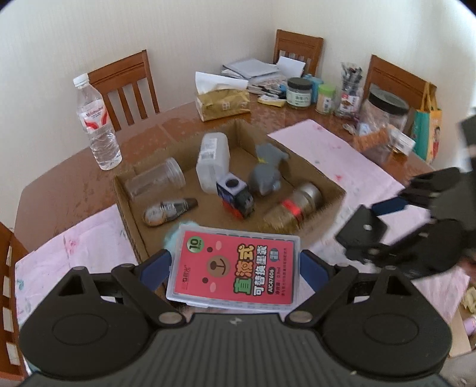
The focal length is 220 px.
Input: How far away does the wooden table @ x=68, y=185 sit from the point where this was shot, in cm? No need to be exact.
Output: 42 cm
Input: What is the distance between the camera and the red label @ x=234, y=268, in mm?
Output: 136 mm
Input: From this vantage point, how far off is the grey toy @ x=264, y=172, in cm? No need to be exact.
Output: 30 cm
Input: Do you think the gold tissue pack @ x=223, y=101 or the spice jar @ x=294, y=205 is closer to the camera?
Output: the spice jar
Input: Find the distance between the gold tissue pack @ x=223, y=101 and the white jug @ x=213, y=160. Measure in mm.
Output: 278 mm
